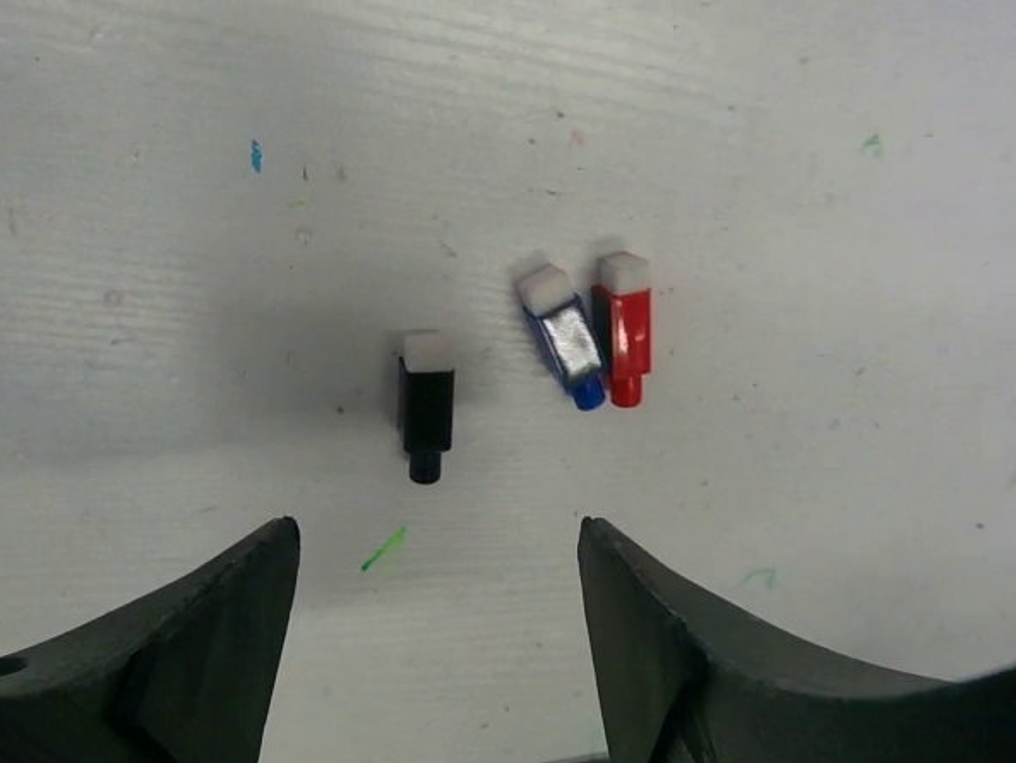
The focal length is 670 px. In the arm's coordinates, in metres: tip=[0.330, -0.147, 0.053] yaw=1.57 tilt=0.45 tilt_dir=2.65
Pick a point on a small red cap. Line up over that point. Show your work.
Small red cap: pixel (629, 386)
Going straight down, the gripper lands at: (418, 457)
Error right in the picture: about 0.058 m
Error up in the picture: about 0.015 m
Picture right, in the arm's axes = (cos(yaw), sin(yaw)) = (cos(1.57), sin(1.57)) = (0.001, 1.000)
Picture up, in the arm's axes = (-sin(yaw), cos(yaw)) = (-1.000, 0.001)
Move = error right * picture right + error up * picture up = 0.058 * (0.001, 1.000) + 0.015 * (-1.000, 0.001) = (-0.015, 0.058) m
Target = tip + move = (0.330, -0.147) + (-0.015, 0.058) = (0.315, -0.089) m
Distance to move = sqrt((-0.015)^2 + 0.058^2) = 0.060 m
Lined up before moving (within 0.02 m)? 0.060 >= 0.02, so no
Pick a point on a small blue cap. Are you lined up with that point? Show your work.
Small blue cap: pixel (588, 395)
Going straight down, the gripper lands at: (418, 457)
Error right in the picture: about 0.047 m
Error up in the picture: about 0.013 m
Picture right, in the arm's axes = (cos(yaw), sin(yaw)) = (cos(1.57), sin(1.57)) = (0.001, 1.000)
Picture up, in the arm's axes = (-sin(yaw), cos(yaw)) = (-1.000, 0.001)
Move = error right * picture right + error up * picture up = 0.047 * (0.001, 1.000) + 0.013 * (-1.000, 0.001) = (-0.013, 0.047) m
Target = tip + move = (0.330, -0.147) + (-0.013, 0.047) = (0.317, -0.100) m
Distance to move = sqrt((-0.013)^2 + 0.047^2) = 0.049 m
Lined up (within 0.02 m)? 0.049 >= 0.02, so no
